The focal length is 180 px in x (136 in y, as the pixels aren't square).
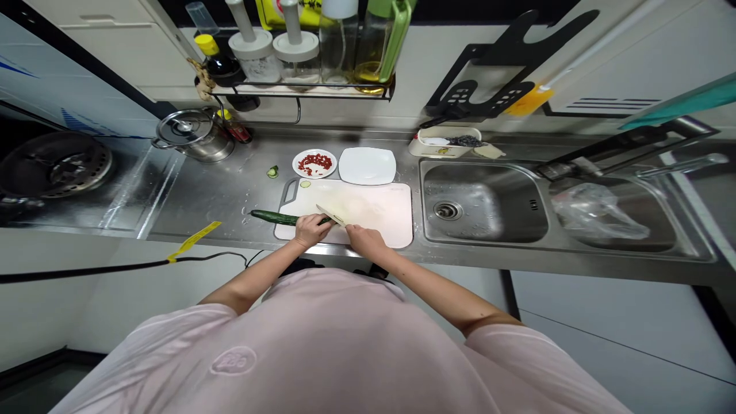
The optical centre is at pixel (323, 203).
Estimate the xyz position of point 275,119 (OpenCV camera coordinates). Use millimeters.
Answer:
(-173, -399, 651)

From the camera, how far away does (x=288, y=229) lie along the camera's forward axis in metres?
0.54

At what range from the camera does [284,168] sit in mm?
623

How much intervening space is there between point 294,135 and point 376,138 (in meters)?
0.30

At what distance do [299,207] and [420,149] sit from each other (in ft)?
1.50

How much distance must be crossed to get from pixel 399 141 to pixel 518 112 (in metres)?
0.29

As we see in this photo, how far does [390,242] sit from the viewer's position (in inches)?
20.15

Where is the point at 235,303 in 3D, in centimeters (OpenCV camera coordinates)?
(-15.0, 22.6, 31.1)

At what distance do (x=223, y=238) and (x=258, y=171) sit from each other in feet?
1.02

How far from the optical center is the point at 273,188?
0.59 metres

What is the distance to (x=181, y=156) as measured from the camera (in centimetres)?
66.0

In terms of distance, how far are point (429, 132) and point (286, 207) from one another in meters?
0.57

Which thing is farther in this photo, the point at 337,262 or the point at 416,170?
the point at 337,262

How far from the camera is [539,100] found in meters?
0.41

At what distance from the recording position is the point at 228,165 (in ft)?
2.16

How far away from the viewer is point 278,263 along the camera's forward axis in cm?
42.7

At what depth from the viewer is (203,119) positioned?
0.55 metres

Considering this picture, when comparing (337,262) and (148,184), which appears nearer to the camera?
(148,184)

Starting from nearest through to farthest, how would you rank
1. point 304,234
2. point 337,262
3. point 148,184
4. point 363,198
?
point 304,234 < point 363,198 < point 148,184 < point 337,262

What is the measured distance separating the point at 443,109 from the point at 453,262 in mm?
526

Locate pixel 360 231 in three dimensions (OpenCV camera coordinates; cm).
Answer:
(8.4, 8.4, 41.3)

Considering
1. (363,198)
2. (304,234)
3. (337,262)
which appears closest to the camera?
(304,234)
